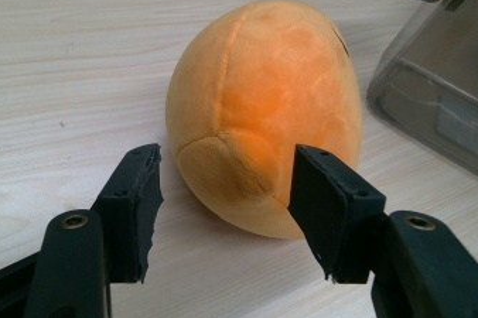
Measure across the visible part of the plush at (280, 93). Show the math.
Physical size ≈ 11.1 cm
Edges: (200, 200), (333, 24)
Size in the image = √((333 - 200)² + (200 - 24)²) = 221 px
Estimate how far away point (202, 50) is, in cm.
14.2
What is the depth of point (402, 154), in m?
0.28
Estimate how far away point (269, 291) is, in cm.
19.1
